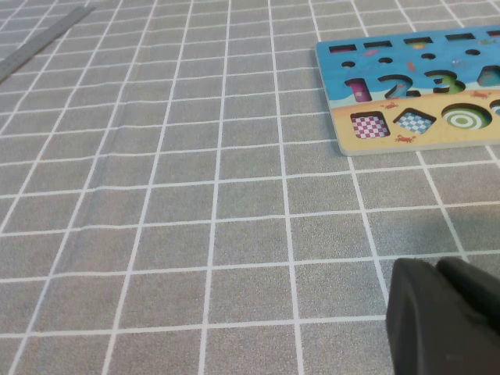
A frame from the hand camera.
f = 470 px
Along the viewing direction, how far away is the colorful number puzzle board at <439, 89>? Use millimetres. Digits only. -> 385
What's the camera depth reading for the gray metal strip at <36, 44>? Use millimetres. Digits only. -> 550
